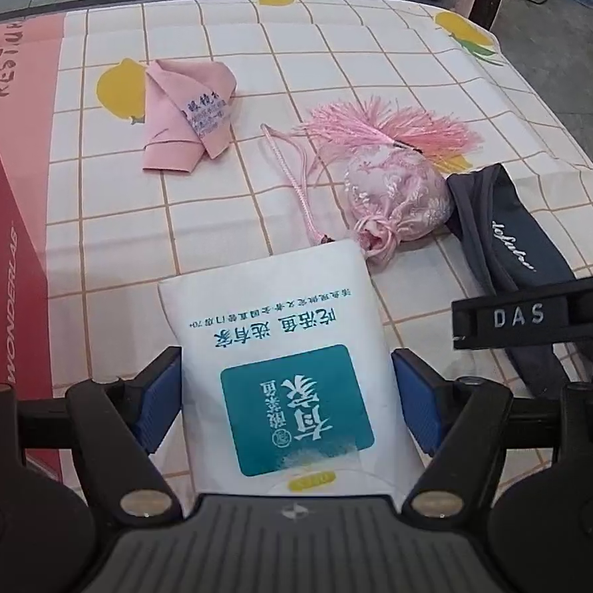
Planning a pinch grasp on the pink cloth at column 186, row 95: how wide is it? (Unit: cm)
Answer:
approx. 5.1 centimeters
From where this photo was taken, how far away is the pink cloth at column 186, row 95? (Unit: cm)
Answer:
approx. 28.2 centimeters
